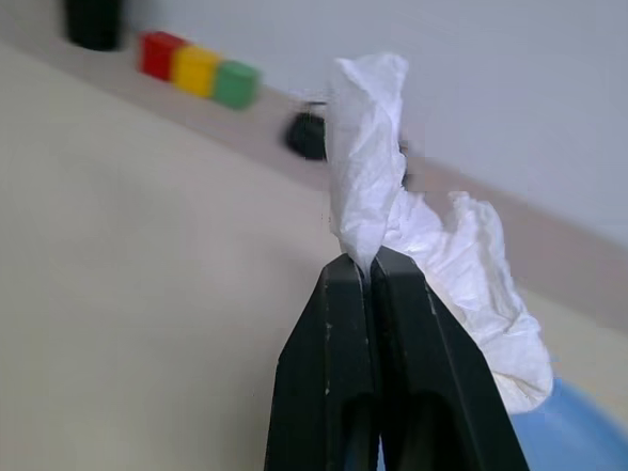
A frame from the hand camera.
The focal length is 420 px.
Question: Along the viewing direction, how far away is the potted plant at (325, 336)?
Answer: The camera can't see the potted plant from here.

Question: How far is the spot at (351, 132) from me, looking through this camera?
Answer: 10.1 centimetres.

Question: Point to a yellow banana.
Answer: I don't see the yellow banana anywhere in the frame.

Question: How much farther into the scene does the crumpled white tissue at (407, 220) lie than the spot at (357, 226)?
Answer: 3.8 centimetres.

